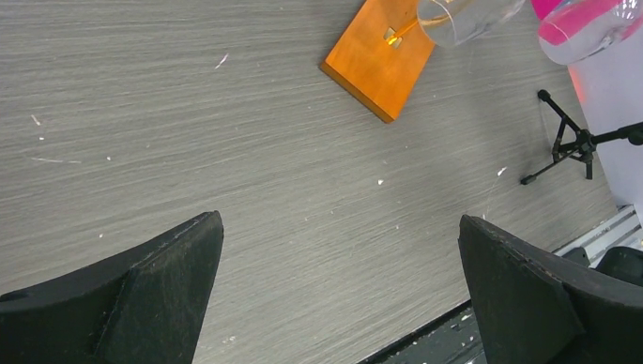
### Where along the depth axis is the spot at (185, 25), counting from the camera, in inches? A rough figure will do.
18 in

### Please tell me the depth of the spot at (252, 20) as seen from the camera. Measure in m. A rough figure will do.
0.49 m

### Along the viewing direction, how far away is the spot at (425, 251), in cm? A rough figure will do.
53 cm

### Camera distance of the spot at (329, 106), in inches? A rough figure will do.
20 in

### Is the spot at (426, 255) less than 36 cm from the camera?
No

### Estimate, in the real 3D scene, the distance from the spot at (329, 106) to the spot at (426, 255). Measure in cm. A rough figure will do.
23 cm

